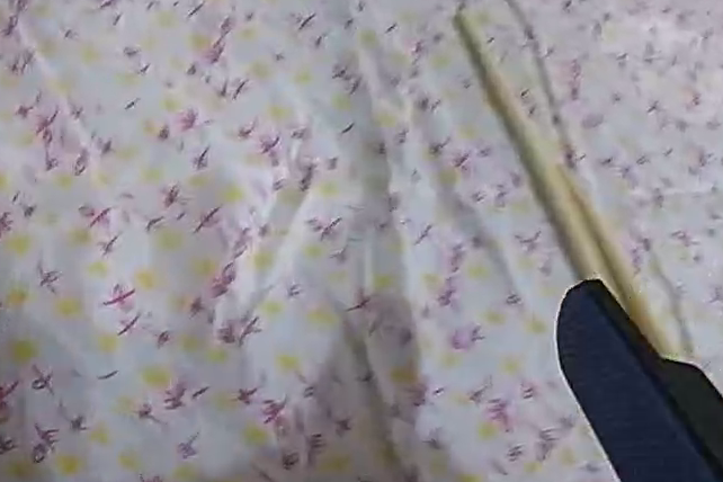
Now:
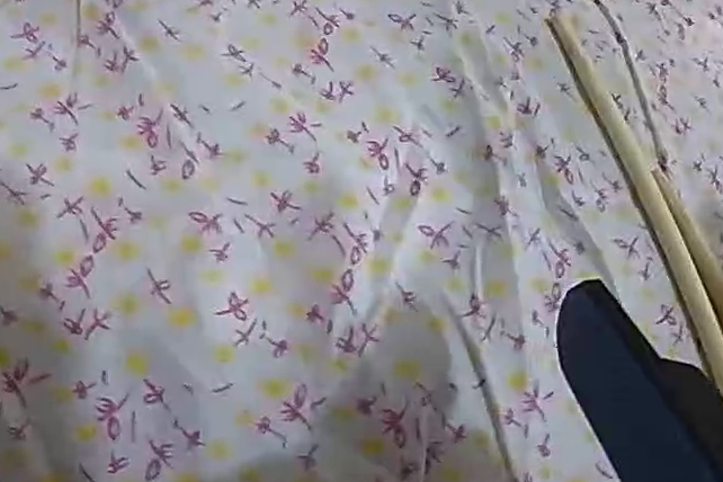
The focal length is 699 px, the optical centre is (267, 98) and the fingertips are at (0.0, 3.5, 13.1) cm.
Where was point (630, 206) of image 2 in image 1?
[532, 201]
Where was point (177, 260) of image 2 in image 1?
[66, 252]
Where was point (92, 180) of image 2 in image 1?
out of view
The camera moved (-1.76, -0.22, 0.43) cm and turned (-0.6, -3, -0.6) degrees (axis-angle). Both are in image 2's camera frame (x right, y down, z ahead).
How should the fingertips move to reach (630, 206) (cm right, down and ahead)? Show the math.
In image 1: (532, 201)
Lens distortion: too large to triangulate
Depth by eye ≈ 16.5 cm
Right of the camera ≈ 9.6 cm
Down from the camera ≈ 2.9 cm
From the fingertips = (right, down, depth) - fingertips = (9.6, 2.9, 16.5) - (0.0, 3.5, 13.1) = (9.6, -0.6, 3.4) cm
Between the fingers? no
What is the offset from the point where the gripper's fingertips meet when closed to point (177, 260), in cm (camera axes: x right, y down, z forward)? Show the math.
In image 1: (66, 252)
Lens distortion: too large to triangulate
Depth by eye ≈ 14.1 cm
Right of the camera ≈ -1.9 cm
Down from the camera ≈ 3.4 cm
From the fingertips = (right, down, depth) - fingertips = (-1.9, 3.4, 14.1) - (0.0, 3.5, 13.1) = (-1.9, -0.1, 1.0) cm
Between the fingers? maybe
